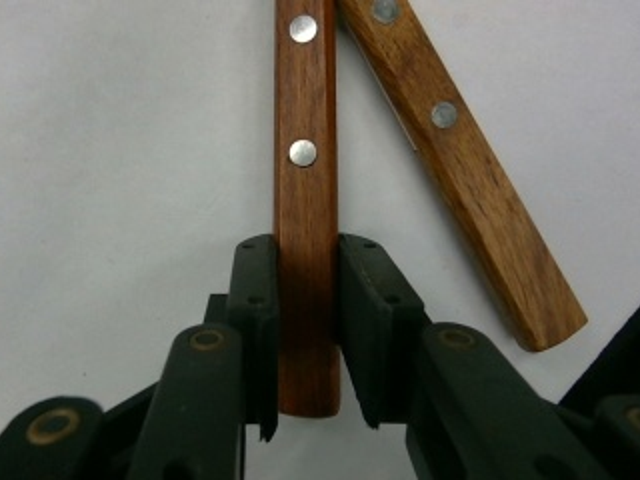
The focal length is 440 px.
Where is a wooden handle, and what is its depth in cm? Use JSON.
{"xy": [457, 155], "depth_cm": 10.0}
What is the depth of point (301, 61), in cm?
8.6
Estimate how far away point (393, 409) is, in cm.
7.2
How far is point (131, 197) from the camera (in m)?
0.110
